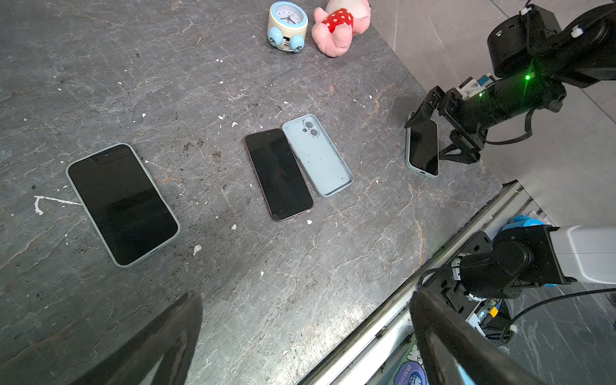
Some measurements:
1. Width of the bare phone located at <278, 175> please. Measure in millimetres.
69mm
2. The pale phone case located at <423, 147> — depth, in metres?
0.472m
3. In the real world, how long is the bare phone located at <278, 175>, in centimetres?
14.5cm
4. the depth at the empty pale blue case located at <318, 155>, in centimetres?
39.4cm
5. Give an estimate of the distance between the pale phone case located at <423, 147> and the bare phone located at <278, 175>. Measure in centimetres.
32.9cm
